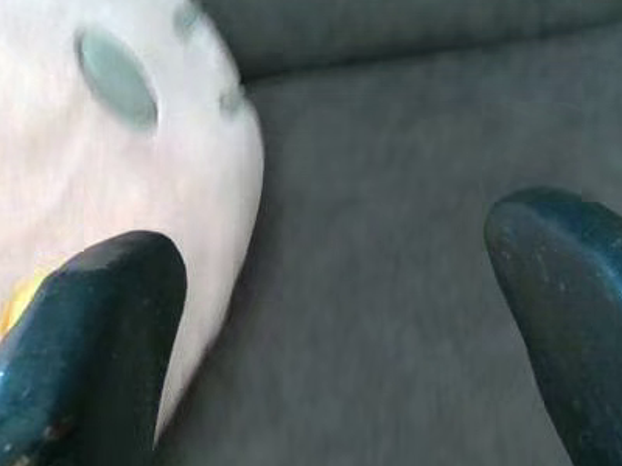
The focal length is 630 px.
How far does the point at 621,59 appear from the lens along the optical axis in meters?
0.42

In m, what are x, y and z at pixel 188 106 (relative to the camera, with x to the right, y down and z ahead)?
(-0.052, -0.054, 0.269)

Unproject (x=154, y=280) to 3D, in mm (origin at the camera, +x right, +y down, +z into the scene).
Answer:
(-21, 6, 84)

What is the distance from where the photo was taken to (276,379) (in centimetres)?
30.6

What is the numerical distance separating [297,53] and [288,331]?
0.20 metres

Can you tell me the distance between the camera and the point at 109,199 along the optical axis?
217 millimetres

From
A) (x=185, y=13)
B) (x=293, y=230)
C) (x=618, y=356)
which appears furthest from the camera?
(x=293, y=230)

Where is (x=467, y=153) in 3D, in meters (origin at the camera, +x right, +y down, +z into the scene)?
(0.095, -0.048, 0.389)

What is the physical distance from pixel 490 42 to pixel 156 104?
25.3cm

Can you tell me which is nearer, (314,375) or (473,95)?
(314,375)

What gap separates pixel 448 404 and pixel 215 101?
0.569ft

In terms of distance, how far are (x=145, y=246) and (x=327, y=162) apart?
0.32 m

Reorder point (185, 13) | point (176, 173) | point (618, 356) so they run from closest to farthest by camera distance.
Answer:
point (618, 356)
point (176, 173)
point (185, 13)

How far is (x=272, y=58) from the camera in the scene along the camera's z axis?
0.42 metres

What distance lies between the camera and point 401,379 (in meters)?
0.29

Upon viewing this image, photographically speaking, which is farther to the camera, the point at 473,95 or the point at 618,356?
the point at 473,95

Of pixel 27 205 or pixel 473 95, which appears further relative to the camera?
pixel 473 95

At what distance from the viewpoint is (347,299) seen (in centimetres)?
32.9

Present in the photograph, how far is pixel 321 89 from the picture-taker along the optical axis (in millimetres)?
435

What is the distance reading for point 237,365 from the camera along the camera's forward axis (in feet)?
1.03

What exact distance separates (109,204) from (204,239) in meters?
0.05

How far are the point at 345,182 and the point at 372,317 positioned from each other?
102 mm

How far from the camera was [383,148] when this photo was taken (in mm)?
404
